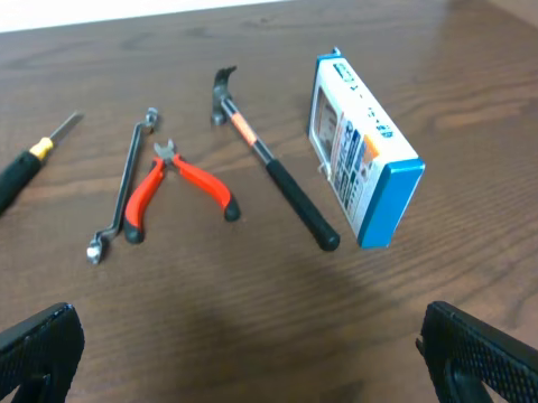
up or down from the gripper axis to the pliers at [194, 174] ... down
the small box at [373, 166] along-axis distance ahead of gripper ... 13cm
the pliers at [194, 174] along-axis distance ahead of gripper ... 20cm
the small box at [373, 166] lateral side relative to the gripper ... right
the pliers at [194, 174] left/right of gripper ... left
